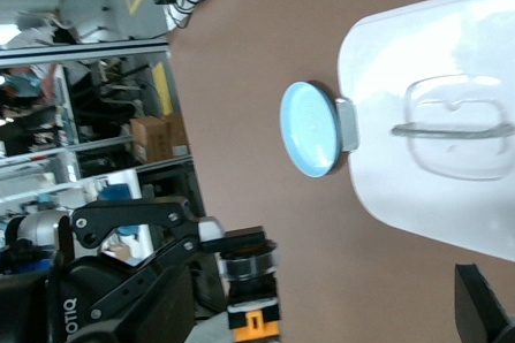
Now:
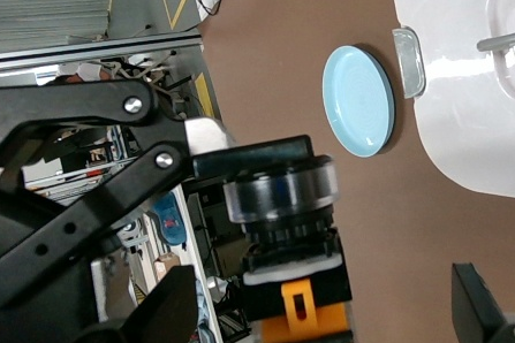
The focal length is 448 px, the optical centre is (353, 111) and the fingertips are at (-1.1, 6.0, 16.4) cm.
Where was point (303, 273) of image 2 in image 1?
[257, 307]
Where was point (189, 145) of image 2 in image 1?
[200, 236]
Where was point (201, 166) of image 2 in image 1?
[206, 247]
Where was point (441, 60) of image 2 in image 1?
[370, 128]
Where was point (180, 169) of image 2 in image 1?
[196, 250]
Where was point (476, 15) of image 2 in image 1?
[395, 102]
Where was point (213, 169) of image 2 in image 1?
[213, 249]
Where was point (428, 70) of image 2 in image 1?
[360, 134]
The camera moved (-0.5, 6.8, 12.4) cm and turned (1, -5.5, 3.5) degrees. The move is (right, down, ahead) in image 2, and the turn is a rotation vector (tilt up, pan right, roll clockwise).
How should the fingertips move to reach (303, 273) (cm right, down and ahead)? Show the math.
Match in image 1: (257, 307)
Lens distortion: too large to triangulate
Depth ≈ 13.5 cm
Right of the camera = (x - centre x) · depth / focal length = (303 - 353) · 13.5 / 448 = -1.5 cm
Down from the camera = (y - centre y) · depth / focal length = (273 - 111) · 13.5 / 448 = 4.9 cm
Offset = (right, down, depth) - fingertips = (-1.5, 4.9, 13.5) - (-1.1, 6.0, 16.4) = (-0.4, -1.1, -2.9) cm
Is that point where the fingertips would close? maybe
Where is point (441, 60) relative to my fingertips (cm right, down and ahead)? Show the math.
Match in image 1: (370, 128)
Lens distortion: small
With the camera's turn undone = (370, 128) rotated by (-1, 5.5, -3.5) degrees = (415, 134)
Shift in y = 134 - 60 = 74 px
Pixels from centre = 134 - 111 = 23 px
Depth = (focal length · move down - pixels from centre · move ahead) / shift = (448 · 6.8 - 23 · 12.4) / 74 = (3046.4 - 285.2) / 74 = 2761.2 / 74 = 37.3 cm
Right of the camera = (x - centre x) · depth / focal length = (441 - 353) · 37.3 / 448 = 7.3 cm
Down from the camera = (y - centre y) · depth / focal length = (60 - 111) · 37.3 / 448 = -4.2 cm
Offset = (right, down, depth) - fingertips = (7.3, -4.2, 37.3) - (-1.1, 6.0, 16.4) = (8.4, -10.2, 20.9) cm
Is that point where the fingertips would close? no
